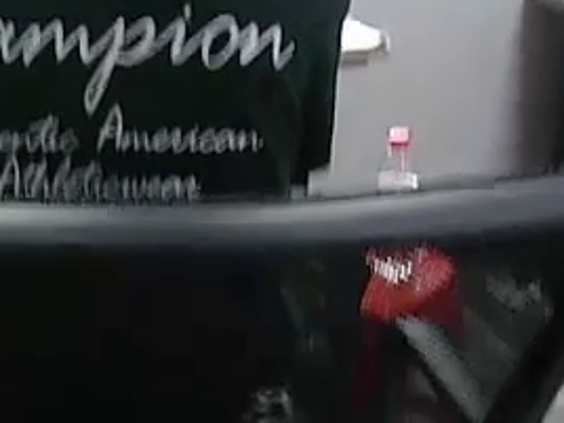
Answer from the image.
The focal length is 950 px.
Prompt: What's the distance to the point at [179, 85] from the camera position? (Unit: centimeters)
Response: 69.0

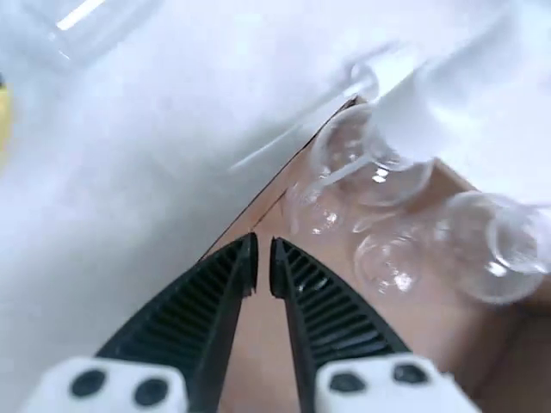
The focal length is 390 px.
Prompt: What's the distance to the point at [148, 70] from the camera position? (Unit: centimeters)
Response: 23.7

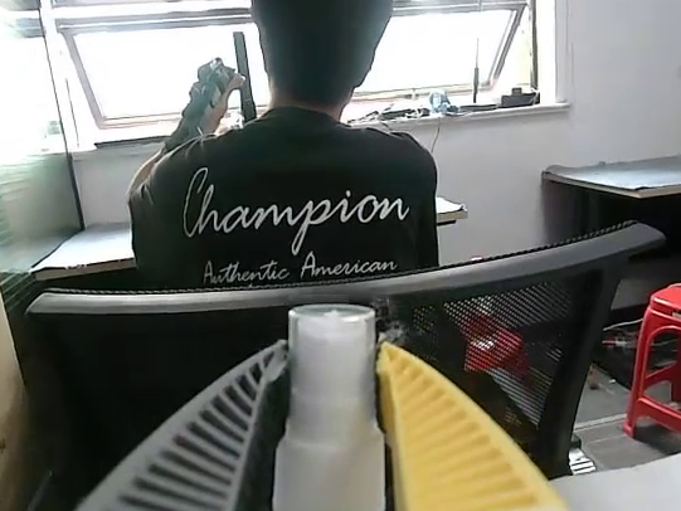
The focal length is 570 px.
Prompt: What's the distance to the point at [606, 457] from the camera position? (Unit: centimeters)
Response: 148.6

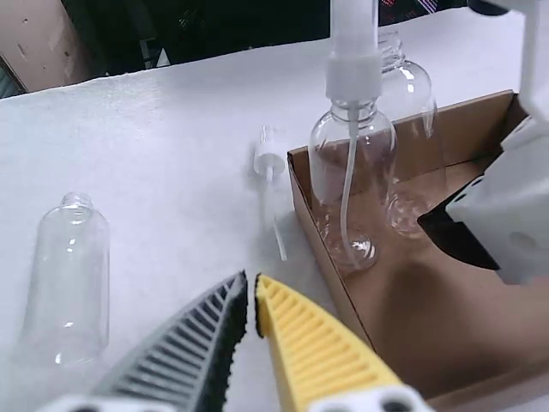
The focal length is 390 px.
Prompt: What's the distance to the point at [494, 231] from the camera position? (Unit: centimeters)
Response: 14.0

